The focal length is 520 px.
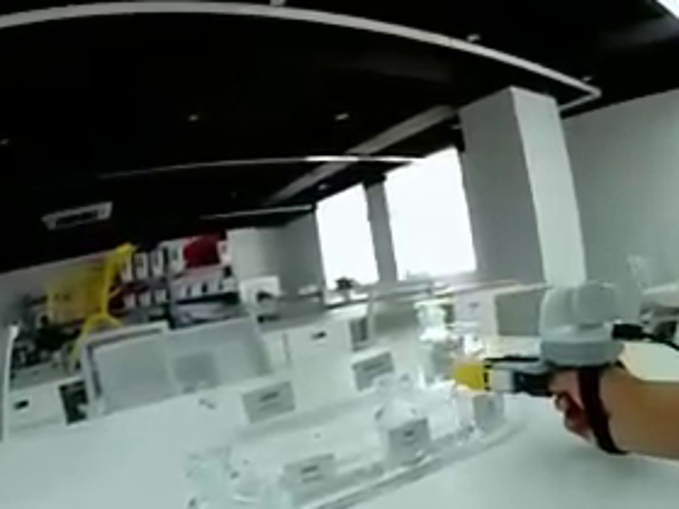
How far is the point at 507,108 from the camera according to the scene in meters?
4.48

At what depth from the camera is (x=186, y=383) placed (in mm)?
1215

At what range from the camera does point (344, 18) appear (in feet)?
10.41

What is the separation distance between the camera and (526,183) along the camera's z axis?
172.59 inches

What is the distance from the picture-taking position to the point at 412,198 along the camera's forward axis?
18.756 feet

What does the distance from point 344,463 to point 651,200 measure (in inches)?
206.10

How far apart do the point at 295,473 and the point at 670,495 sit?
1.033ft

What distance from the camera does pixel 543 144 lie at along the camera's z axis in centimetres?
453.1

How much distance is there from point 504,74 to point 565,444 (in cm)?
460.4

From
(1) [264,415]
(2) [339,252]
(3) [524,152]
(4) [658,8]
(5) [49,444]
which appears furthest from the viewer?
(2) [339,252]

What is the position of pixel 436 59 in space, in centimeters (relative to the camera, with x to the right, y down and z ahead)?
(78.9, -168.0, 409.9)

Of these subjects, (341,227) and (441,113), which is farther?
(341,227)

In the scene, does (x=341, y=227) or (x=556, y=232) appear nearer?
(x=556, y=232)

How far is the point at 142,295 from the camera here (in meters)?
5.45

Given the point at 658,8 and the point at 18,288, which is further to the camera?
the point at 18,288

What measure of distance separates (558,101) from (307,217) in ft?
10.31

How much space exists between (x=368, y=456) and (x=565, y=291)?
9.26 inches

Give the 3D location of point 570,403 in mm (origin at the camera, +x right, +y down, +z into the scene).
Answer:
(217, 129, 431)

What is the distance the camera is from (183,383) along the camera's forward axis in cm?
121.0

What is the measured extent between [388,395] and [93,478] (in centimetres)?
42.6

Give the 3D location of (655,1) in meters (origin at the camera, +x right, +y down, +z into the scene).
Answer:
(2.223, -2.039, 2.946)

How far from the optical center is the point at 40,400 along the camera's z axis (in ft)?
6.66

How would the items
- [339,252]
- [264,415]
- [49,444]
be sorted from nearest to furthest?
[264,415] < [49,444] < [339,252]
